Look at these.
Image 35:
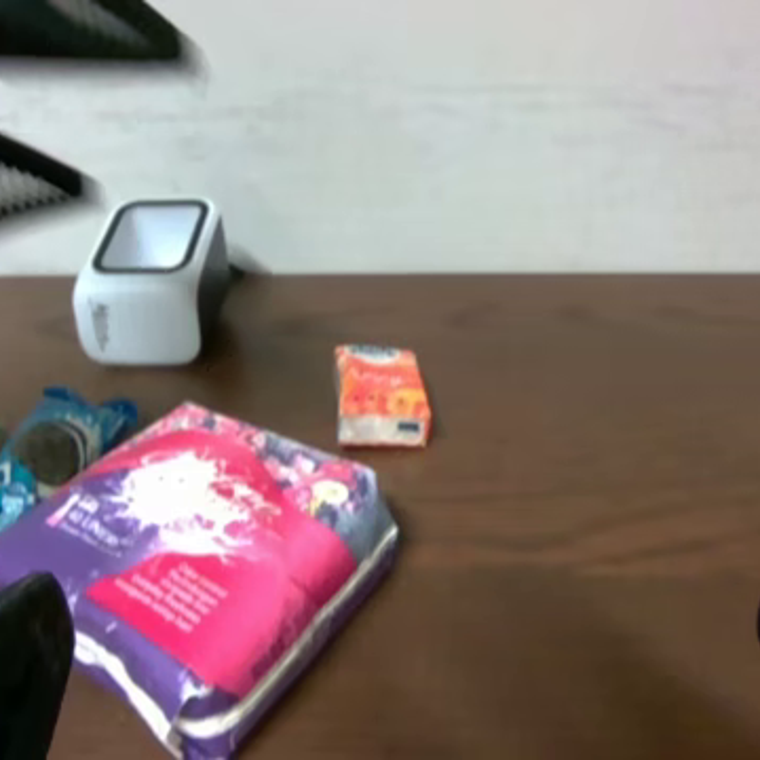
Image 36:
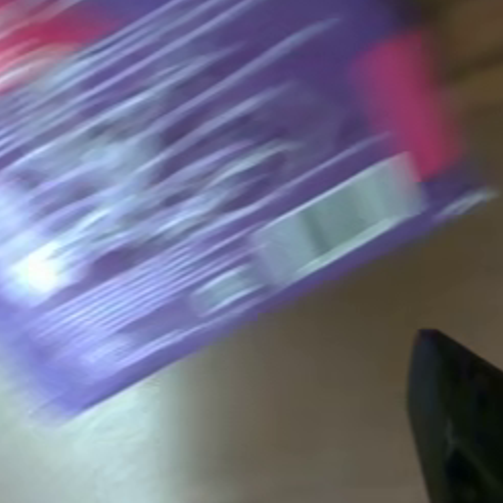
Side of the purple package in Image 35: left.
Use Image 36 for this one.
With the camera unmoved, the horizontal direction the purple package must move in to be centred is right.
